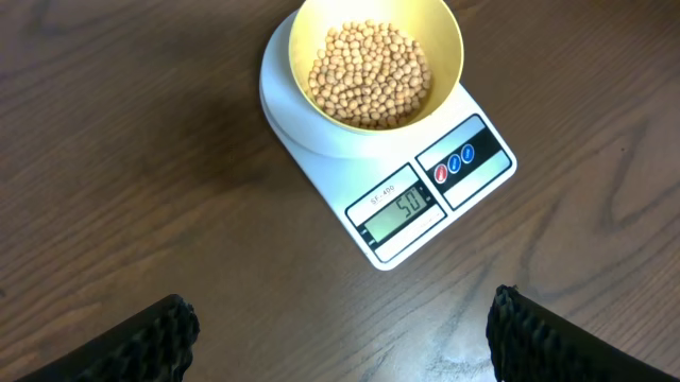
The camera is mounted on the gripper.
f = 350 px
**Question:** How far does the beans lie from the point of view of this shot? Round it.
**Answer:** 27 centimetres

**Question:** Can I get the width of the beans? Round it.
**Answer:** 9 centimetres

**Question:** Please estimate how far the scale at x=409, y=207 lies from the beans at x=369, y=74. Round it.
**Answer:** 11 centimetres

